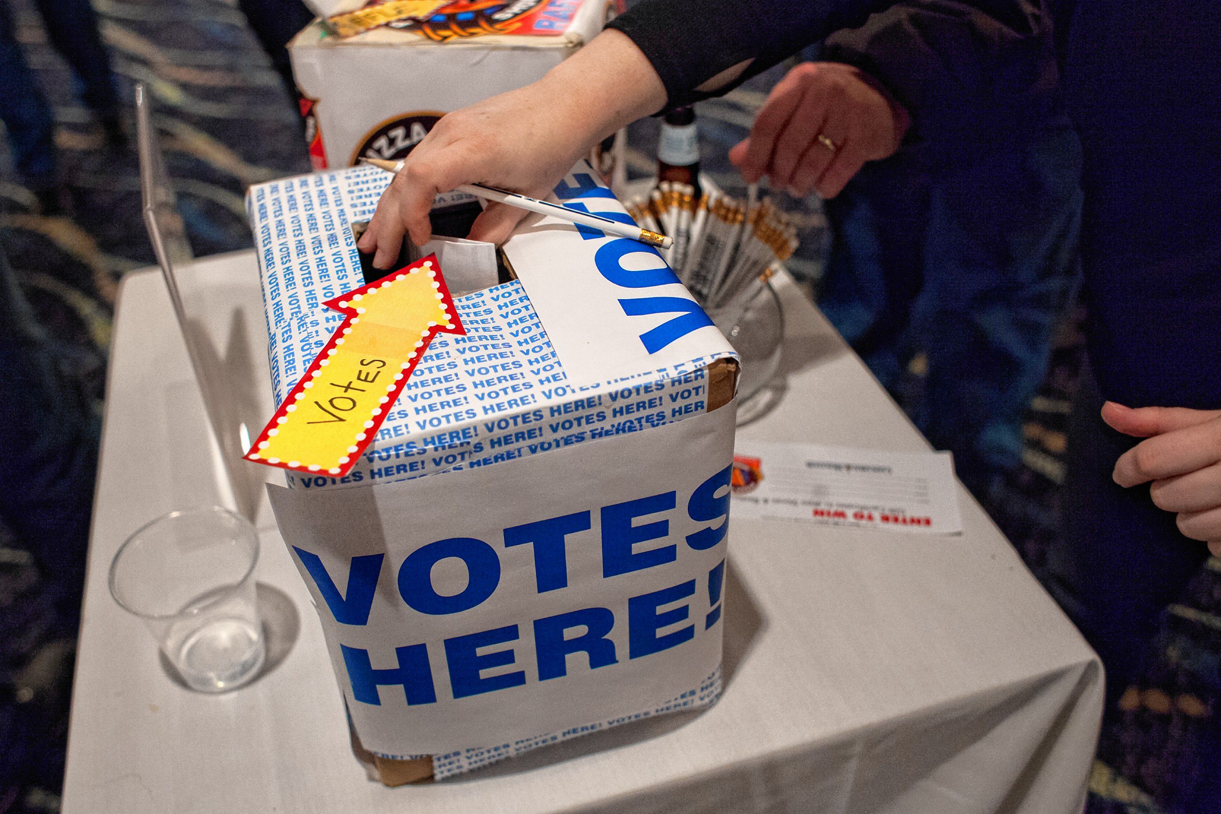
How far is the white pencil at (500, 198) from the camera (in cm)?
55.6
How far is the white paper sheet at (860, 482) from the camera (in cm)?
78.9
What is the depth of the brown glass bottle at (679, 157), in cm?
94.6
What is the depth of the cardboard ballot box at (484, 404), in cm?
47.2
